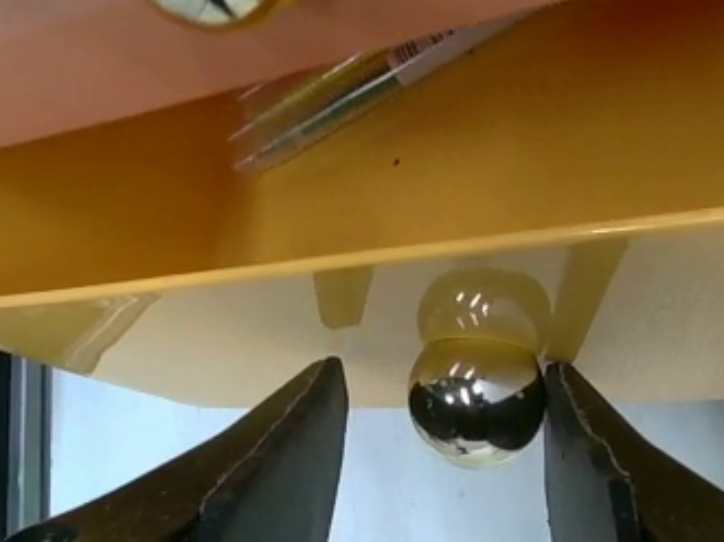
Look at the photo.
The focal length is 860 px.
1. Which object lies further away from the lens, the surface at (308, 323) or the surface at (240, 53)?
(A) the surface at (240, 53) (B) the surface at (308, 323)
(B) the surface at (308, 323)
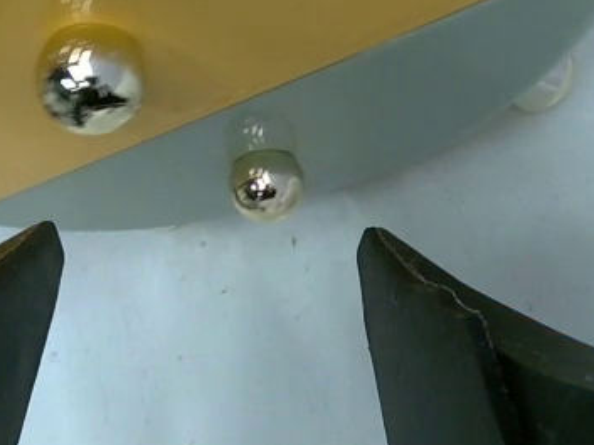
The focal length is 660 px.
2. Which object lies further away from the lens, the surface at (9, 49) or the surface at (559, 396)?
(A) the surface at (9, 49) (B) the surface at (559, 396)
(A) the surface at (9, 49)
